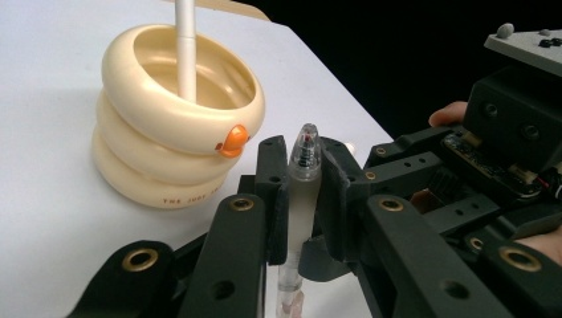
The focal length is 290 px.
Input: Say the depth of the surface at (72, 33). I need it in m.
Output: 0.28 meters, roughly.
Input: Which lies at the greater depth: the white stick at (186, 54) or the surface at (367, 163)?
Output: The white stick at (186, 54) is deeper.
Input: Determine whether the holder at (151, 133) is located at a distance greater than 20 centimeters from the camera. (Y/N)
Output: N.
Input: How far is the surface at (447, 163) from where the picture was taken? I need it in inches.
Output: I'd say 6 inches.
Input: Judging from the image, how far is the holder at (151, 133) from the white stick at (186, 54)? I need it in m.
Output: 0.07 meters or so.
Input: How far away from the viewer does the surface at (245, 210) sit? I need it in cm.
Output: Somewhere near 7 centimeters.
